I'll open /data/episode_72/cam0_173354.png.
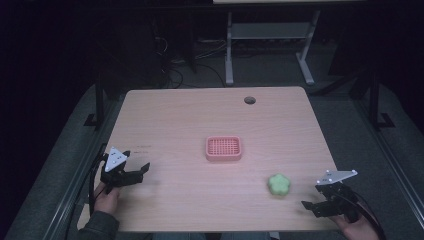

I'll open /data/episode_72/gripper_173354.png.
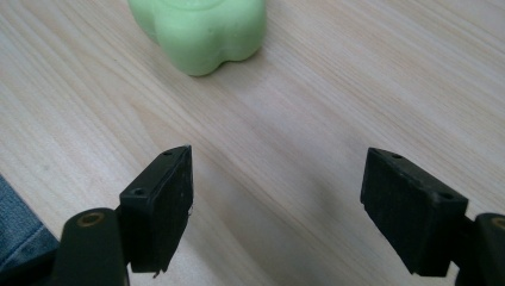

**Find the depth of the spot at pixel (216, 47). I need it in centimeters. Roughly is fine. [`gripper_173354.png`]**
12 centimeters.

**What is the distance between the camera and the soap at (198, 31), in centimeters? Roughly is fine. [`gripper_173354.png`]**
11 centimeters.

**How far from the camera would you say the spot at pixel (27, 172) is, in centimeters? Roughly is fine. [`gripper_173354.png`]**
12 centimeters.

